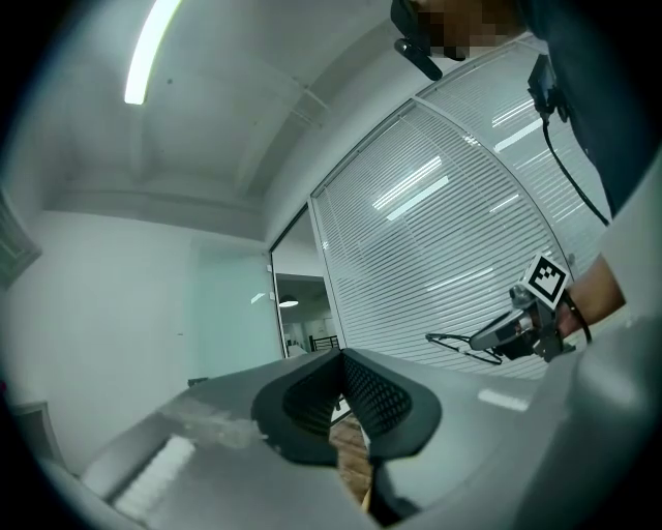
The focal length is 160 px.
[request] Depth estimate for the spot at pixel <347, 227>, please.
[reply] ~97 centimetres
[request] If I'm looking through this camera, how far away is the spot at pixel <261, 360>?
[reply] ~125 centimetres
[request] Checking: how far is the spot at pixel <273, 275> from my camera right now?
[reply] ~173 centimetres
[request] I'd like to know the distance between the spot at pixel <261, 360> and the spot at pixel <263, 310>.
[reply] ~49 centimetres
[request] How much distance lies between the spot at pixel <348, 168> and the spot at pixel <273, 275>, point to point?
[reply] ~134 centimetres
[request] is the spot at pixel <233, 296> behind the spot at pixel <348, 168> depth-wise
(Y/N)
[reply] Y
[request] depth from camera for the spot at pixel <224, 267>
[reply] ~139 centimetres
